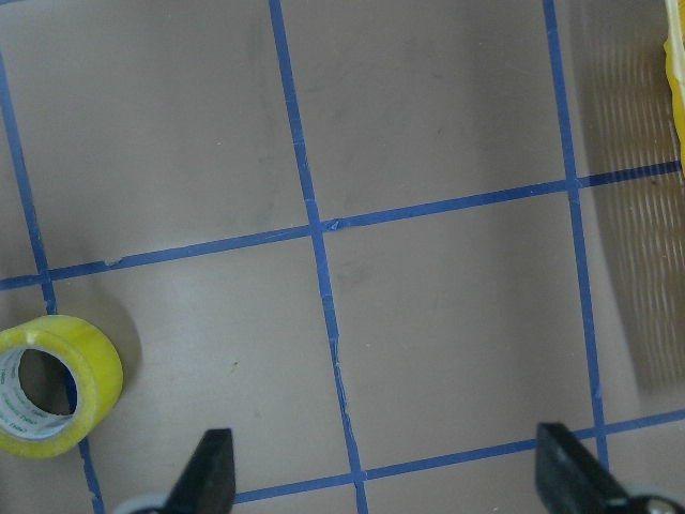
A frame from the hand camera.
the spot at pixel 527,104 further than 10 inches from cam Yes.
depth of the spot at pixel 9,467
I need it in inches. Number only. 18.3
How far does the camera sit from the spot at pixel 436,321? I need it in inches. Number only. 18.3
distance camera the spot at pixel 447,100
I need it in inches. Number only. 17.5
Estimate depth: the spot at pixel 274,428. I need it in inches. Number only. 18.5
